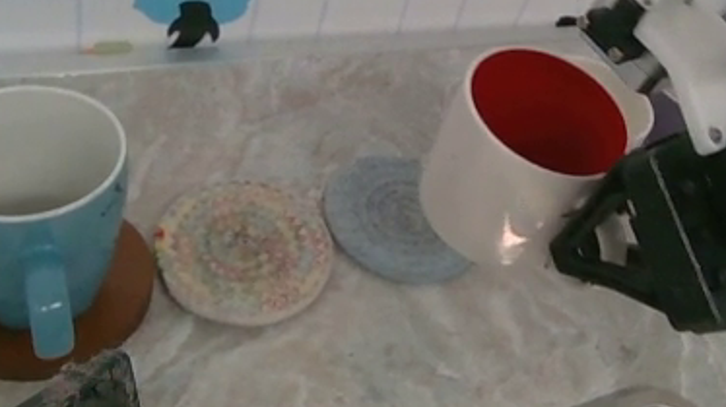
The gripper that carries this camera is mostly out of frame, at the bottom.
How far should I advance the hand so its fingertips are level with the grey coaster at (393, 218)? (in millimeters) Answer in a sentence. The remaining forward travel before the fingers are even with the grey coaster at (393, 218) is 350 millimetres.
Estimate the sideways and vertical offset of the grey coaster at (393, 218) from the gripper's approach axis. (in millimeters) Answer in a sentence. To center the grey coaster at (393, 218) on the tool axis, the gripper moves 33 millimetres to the left and 212 millimetres down.
